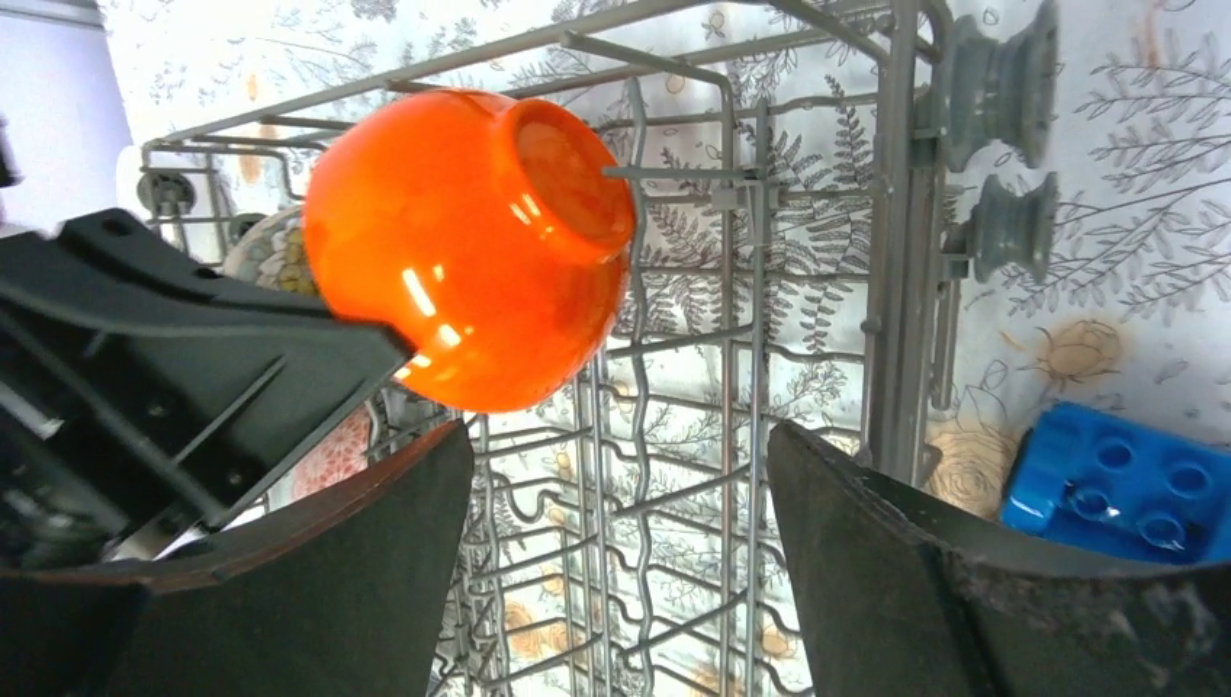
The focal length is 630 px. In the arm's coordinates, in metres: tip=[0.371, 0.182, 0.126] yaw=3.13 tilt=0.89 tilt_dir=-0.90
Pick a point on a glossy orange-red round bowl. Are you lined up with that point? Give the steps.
Glossy orange-red round bowl: at (468, 217)
Spot straight below the gripper: (812, 345)
Error right in the image ≈ -0.050 m
Error up in the image ≈ 0.049 m
Image right, in the arm's axes = (cos(yaw), sin(yaw)) = (cos(3.13), sin(3.13)) = (-1.000, 0.012)
Image up, in the arm's axes = (-sin(yaw), cos(yaw)) = (-0.012, -1.000)
Move = error right × image right + error up × image up = -0.050 × (-1.000, 0.012) + 0.049 × (-0.012, -1.000) = (0.049, -0.050) m
Goal = tip + move = (0.371, 0.182) + (0.049, -0.050) = (0.420, 0.132) m
Distance to move = √(0.049² + (-0.050)²) = 0.070 m
Lined up (within 0.02 m)? 0.070 ≥ 0.02, so no
